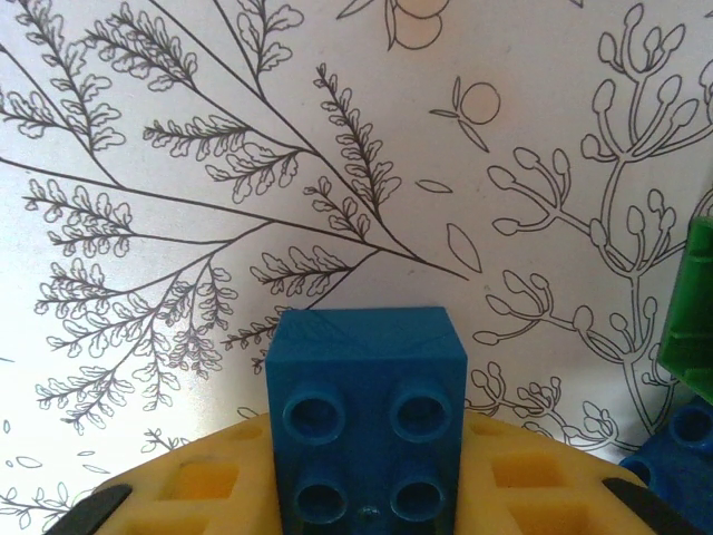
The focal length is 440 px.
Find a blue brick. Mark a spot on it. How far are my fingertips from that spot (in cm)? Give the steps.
Where the fingertips would meet: pixel (365, 433), depth ≈ 9.3 cm
Blue brick: pixel (368, 383), depth ≈ 6.8 cm
Ahead = object depth - fingertip depth = 6.8 - 9.3 = -2.5 cm
Right of the fingertips ≈ 0.0 cm
Down from the fingertips ≈ -1.7 cm
Total distance = √(ahead² + right² + down²) = √((-2.5)² + 0.0² + (-1.7)²) = 3.0 cm
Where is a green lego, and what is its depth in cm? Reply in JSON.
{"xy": [686, 342], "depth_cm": 8.7}
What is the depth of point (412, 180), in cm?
7.8
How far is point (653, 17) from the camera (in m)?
0.071
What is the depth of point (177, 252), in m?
0.080
